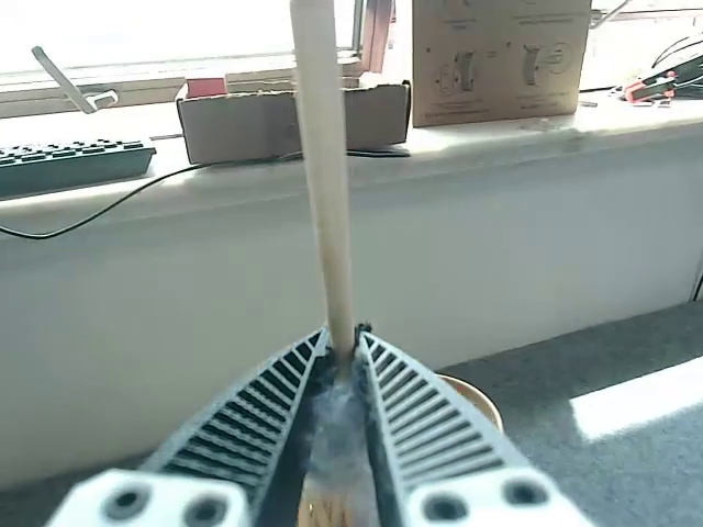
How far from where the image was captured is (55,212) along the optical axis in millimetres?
353

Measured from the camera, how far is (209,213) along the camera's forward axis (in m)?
0.427

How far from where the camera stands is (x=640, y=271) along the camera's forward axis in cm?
64.8

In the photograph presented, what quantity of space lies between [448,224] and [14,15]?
0.624 meters

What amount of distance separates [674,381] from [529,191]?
0.861 ft

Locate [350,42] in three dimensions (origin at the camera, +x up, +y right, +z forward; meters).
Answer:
(0.340, 0.000, 0.762)

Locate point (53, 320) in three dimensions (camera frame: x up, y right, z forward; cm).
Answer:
(-4.7, -25.2, 42.1)

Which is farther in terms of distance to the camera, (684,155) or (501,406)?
(684,155)

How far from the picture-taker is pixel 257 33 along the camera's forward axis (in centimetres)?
77.0

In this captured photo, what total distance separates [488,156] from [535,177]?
0.091m

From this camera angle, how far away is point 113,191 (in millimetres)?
365

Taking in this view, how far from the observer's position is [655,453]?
17.78 inches

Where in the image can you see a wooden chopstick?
(323, 166)

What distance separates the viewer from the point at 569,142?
486 millimetres

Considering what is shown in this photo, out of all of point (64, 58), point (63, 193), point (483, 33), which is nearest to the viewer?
point (63, 193)

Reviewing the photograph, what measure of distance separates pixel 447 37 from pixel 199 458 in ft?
1.532

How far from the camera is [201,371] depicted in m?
0.487

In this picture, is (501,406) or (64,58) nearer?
(501,406)
